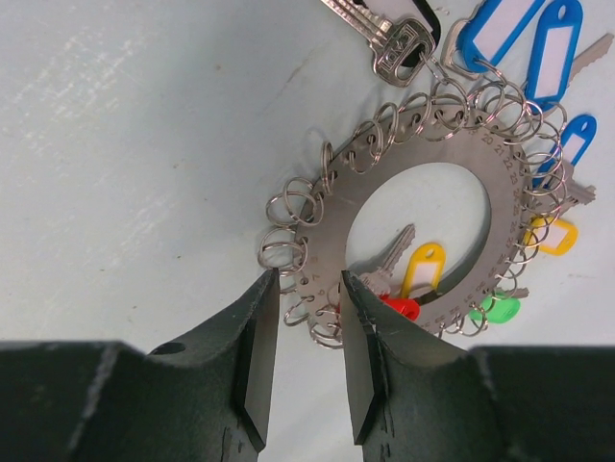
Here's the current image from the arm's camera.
> For the shortest reach from an image edge to the yellow tag at 426,265, should the arm enter from the left or right edge?
right
> Turned upside down, would this picture show the yellow tag at 426,265 on the gripper's left?
yes
> Counting pixel rows from the top of the image, which of the yellow tag at 426,265 or the silver key at 394,42 has the higher row index?
the yellow tag
